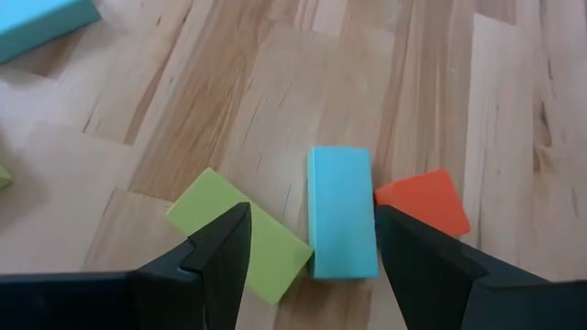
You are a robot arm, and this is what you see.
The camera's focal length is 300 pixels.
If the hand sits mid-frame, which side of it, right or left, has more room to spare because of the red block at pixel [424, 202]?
left
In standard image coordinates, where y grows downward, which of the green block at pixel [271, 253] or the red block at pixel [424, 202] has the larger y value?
the green block
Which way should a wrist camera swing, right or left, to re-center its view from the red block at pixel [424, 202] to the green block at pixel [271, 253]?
left
